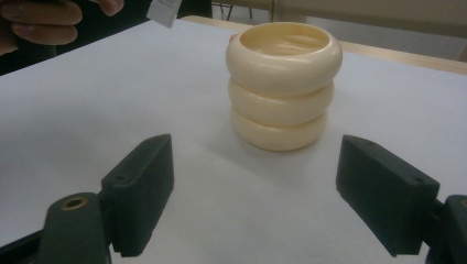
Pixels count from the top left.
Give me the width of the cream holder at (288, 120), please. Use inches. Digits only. 3.7
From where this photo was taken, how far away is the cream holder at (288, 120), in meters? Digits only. 0.210
